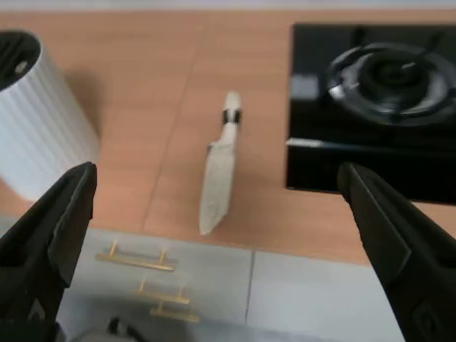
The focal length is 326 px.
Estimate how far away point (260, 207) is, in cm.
42.5
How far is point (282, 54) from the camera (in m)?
0.557
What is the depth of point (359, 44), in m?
0.539
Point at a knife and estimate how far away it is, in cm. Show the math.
Position in the image: (217, 170)
Endpoints: (206, 161), (233, 165)
Size in pixels = sqrt((233 - 206)^2 + (165 - 161)^2) = 27 px
Actual size ≈ 3.8 cm
Depth = focal length * actual size / size in pixels = 326 * 3.8 / 27 = 45.9 cm
